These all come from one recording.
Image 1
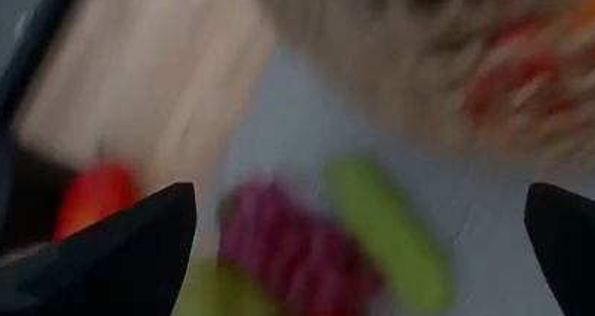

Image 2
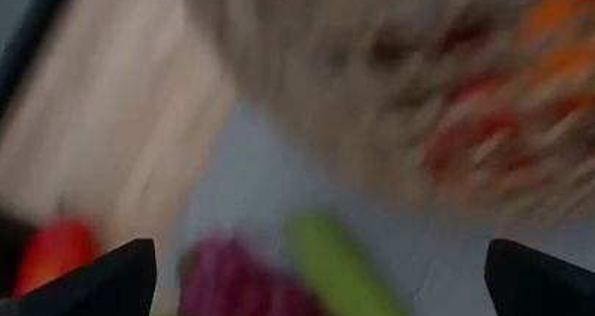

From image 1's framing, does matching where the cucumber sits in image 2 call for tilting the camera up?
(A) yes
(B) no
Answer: A
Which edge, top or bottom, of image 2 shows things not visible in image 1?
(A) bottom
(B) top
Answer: B
